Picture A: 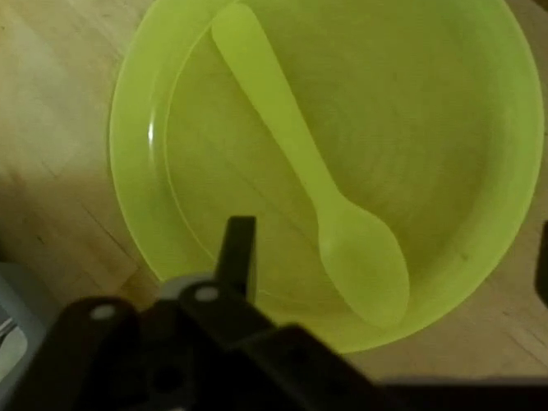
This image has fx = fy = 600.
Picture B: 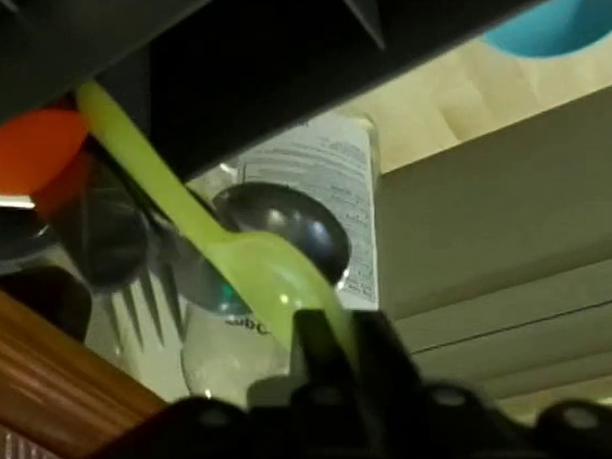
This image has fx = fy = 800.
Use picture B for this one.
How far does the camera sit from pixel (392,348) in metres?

0.149

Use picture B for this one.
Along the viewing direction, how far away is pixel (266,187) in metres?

0.271

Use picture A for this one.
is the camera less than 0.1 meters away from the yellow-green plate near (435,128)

no

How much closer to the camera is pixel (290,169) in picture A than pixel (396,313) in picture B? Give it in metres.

0.671

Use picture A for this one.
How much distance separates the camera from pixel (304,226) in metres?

0.271

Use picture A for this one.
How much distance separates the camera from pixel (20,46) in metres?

0.315

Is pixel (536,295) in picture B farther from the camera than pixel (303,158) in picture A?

yes

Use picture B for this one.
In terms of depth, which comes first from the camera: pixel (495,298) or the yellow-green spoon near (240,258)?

yellow-green spoon near (240,258)

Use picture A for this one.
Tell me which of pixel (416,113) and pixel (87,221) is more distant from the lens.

pixel (87,221)

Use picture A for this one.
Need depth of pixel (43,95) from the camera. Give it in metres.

0.312

